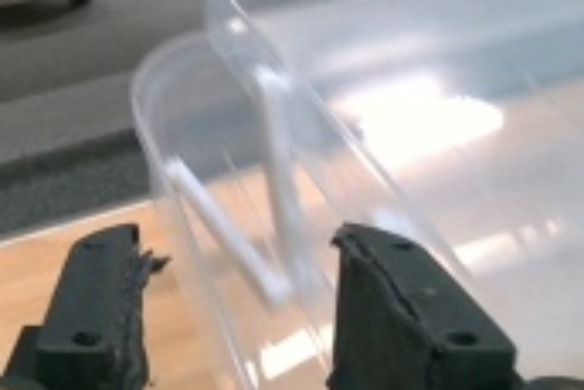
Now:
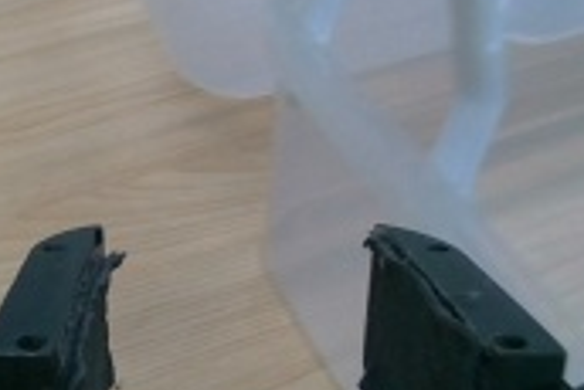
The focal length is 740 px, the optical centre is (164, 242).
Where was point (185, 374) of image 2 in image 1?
out of view
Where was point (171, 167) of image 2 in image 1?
out of view
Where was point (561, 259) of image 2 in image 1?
out of view
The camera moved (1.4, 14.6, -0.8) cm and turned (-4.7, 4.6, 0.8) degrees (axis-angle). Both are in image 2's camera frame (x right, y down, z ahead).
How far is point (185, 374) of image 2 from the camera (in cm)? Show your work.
In image 1: out of view, so can't triangulate
Depth ~ 23.7 cm
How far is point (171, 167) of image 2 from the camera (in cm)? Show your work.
In image 1: out of view, so can't triangulate
Depth ~ 29.8 cm
